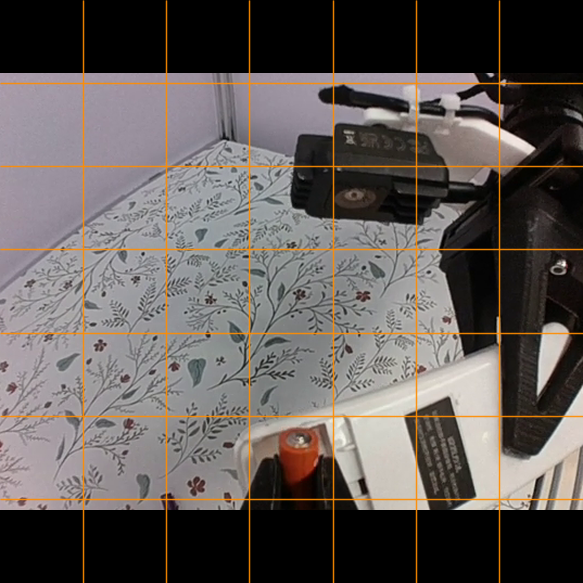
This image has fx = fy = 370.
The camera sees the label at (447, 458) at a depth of 10 cm.
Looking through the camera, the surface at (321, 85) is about 61 cm away.
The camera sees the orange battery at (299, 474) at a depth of 8 cm.
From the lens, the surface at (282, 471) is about 9 cm away.
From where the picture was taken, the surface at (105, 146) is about 56 cm away.
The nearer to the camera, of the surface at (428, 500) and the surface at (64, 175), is the surface at (428, 500).
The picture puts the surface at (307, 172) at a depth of 12 cm.
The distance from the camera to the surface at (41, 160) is 46 cm.
